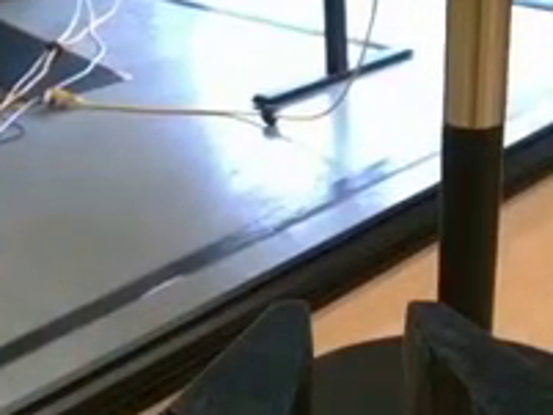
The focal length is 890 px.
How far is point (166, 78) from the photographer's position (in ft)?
11.386

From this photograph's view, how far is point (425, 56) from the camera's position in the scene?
11.665 ft

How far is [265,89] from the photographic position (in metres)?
3.292

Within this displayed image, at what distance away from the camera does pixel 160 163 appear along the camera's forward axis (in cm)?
273.9

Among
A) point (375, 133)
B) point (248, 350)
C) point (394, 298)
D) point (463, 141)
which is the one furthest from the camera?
point (375, 133)

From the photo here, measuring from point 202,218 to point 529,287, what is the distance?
2007mm

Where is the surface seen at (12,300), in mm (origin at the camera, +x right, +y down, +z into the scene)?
(-609, 215, 2056)

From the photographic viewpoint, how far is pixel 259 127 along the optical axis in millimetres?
2968

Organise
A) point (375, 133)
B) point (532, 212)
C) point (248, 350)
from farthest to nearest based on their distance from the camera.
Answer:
point (375, 133) → point (532, 212) → point (248, 350)

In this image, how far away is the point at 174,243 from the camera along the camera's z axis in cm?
227.8

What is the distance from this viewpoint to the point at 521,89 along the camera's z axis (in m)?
3.156

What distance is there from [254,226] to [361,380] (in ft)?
6.626

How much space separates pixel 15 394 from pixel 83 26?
2765 millimetres

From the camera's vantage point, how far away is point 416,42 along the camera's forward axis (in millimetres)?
3684

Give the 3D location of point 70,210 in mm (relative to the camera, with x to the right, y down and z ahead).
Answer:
(-571, 7, 2465)

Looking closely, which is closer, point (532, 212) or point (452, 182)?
point (452, 182)

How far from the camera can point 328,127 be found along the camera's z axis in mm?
2951

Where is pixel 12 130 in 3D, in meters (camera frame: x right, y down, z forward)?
(-0.901, -0.263, 3.032)

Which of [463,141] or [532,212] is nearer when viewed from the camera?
[463,141]

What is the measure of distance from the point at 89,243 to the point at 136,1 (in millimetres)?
2585

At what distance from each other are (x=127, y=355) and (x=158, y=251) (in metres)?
1.906

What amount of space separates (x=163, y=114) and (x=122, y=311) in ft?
4.174
